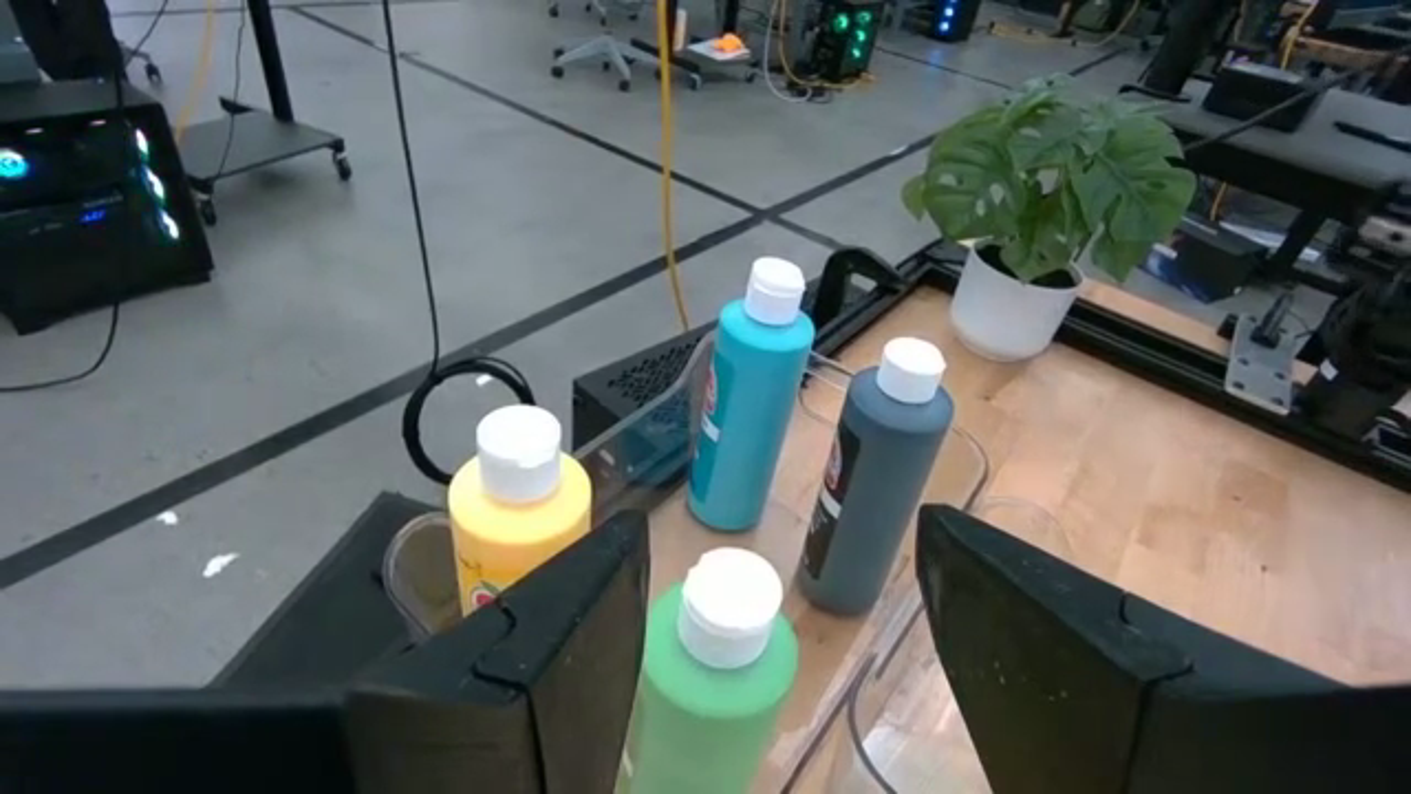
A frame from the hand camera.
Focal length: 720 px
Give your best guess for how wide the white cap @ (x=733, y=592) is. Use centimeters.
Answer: 2.6 cm
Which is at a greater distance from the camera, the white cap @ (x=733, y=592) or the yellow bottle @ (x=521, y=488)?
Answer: The yellow bottle
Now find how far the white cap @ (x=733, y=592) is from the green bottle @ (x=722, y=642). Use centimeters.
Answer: 1.4 cm
